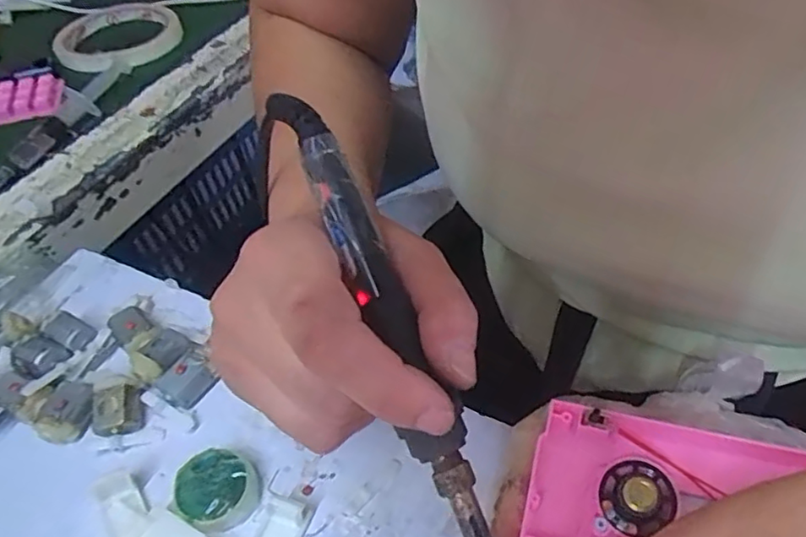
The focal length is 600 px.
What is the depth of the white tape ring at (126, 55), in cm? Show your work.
Edges: (57, 60), (180, 20)
Actual size ~ 11.1 cm
Size in pixels = sqrt((180 - 57)**2 + (60 - 20)**2) = 129 px
Depth = focal length * actual size / size in pixels = 600 * 11.1 / 129 = 51.6 cm
